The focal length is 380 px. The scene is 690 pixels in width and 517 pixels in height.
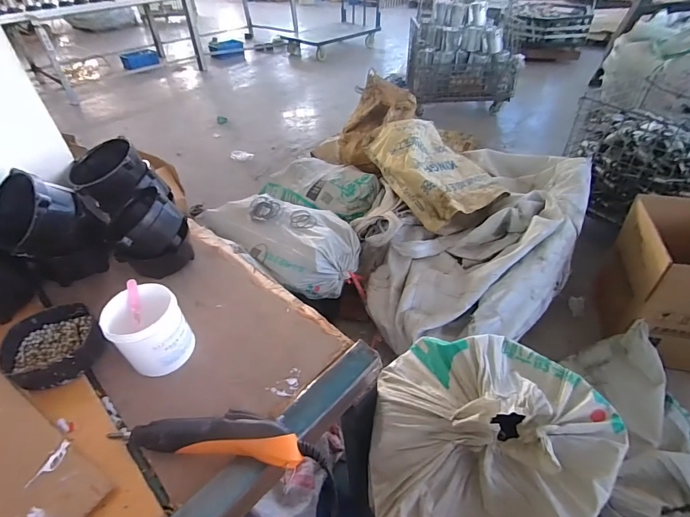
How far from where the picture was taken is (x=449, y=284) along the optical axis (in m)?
1.370

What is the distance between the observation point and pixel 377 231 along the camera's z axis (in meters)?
1.638

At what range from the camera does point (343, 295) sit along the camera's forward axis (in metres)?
1.611

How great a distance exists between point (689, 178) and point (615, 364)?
2.653 feet

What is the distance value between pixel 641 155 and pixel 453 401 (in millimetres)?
1653

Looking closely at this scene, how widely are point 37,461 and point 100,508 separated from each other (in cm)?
10.8

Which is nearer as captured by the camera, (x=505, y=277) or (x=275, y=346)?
(x=275, y=346)

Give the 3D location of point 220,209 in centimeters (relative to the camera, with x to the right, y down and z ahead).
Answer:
(-58.6, -23.1, 177.4)

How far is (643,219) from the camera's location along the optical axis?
134.8cm

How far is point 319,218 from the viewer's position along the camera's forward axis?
1.607m

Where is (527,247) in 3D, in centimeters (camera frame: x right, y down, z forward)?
(64.2, -3.7, 132.2)

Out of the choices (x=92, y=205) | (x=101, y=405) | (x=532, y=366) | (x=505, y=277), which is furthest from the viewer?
(x=505, y=277)

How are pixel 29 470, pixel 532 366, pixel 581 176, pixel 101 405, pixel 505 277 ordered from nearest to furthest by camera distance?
pixel 29 470, pixel 101 405, pixel 532 366, pixel 505 277, pixel 581 176

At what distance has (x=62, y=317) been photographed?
61.1cm

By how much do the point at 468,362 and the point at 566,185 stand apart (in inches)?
50.74

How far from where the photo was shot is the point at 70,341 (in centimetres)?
58.8

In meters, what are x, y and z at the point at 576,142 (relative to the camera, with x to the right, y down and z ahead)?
(1.188, -0.596, 1.933)

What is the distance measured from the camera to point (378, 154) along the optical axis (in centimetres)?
185.6

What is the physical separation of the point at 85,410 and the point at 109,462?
0.098m

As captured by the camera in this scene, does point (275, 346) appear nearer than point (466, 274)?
Yes

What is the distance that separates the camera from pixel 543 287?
1.298 metres

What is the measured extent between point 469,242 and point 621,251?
0.578 m

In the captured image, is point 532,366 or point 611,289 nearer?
point 532,366
